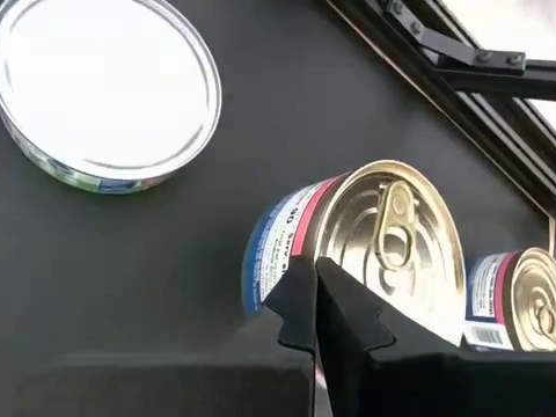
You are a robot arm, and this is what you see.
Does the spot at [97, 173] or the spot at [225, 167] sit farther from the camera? The spot at [225, 167]
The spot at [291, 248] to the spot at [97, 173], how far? 8.0 cm
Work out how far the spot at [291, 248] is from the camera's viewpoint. 12.5 cm
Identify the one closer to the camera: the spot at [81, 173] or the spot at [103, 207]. The spot at [81, 173]
